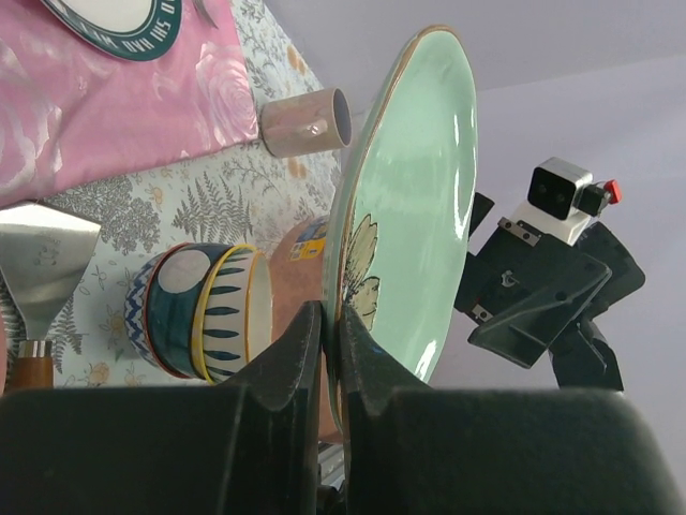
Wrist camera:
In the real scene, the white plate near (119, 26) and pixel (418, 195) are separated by 33.5 cm, point to point.
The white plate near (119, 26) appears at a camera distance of 36.6 cm.
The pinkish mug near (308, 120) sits 57.6 cm from the camera.
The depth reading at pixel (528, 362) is 32.6 cm.
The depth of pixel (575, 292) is 31.4 cm.
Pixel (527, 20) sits 72.7 cm from the camera.
